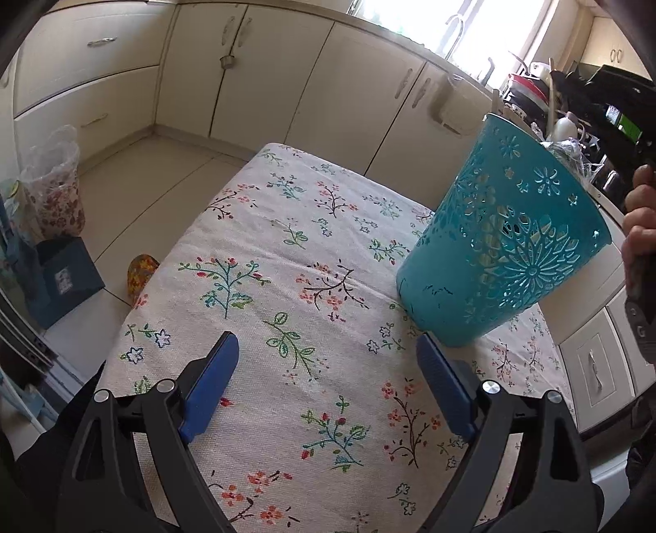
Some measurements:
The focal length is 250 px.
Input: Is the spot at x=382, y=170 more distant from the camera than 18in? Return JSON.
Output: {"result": true}
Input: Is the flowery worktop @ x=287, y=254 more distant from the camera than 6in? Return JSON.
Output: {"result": true}
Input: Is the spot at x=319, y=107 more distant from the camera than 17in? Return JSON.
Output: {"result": true}
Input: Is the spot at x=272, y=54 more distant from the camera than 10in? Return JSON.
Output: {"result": true}
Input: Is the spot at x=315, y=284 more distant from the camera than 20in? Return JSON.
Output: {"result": false}
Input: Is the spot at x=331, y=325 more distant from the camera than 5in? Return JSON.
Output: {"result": true}
